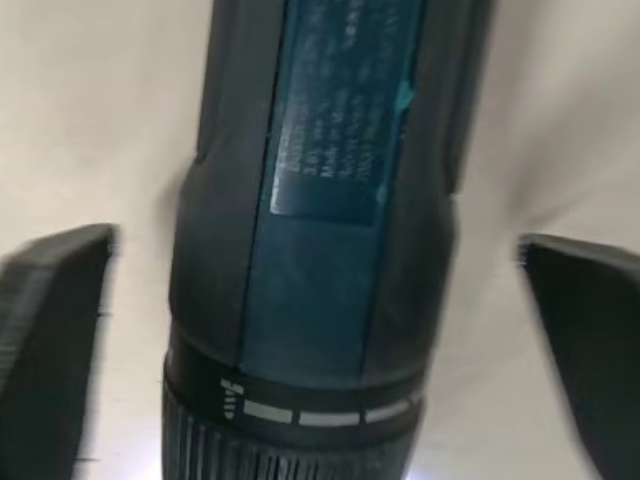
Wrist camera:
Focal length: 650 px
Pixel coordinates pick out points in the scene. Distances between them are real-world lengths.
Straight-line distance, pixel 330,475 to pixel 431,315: 26 mm.
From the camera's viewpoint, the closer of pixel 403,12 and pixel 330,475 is pixel 403,12.
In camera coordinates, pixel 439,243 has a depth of 82 mm.
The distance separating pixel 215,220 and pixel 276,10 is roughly 27 mm.
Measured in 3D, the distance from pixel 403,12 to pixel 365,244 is 27 mm.
